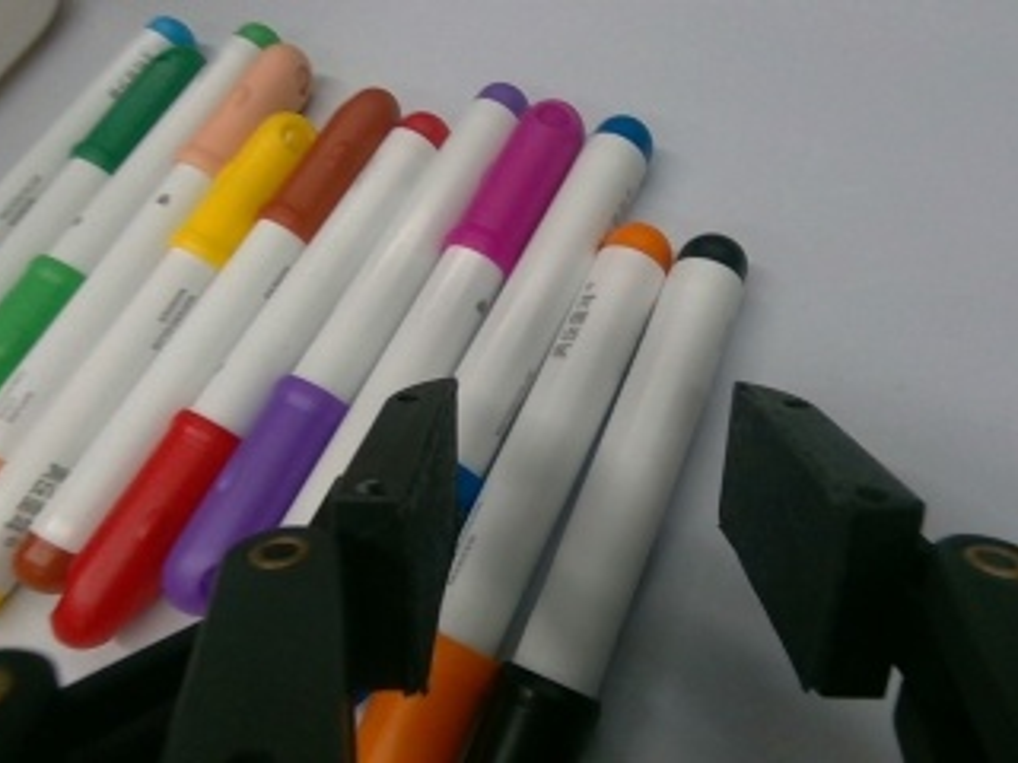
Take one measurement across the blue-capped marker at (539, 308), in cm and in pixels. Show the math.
Real size ≈ 1.3 cm
Opposite edges: (505, 290), (561, 320)
Size in the image = √((561 - 505)² + (320 - 290)²) = 64 px
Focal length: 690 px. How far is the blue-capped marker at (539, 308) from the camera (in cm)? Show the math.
Distance = focal length · real size / size in the image = 690 · 1.3 / 64 = 14.0 cm
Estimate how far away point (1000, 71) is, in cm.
16.2
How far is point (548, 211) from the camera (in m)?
0.156
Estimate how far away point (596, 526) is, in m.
0.120
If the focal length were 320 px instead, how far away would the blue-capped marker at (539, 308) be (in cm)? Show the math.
Distance = focal length · real size / size in the image = 320 · 1.3 / 64 = 6.5 cm
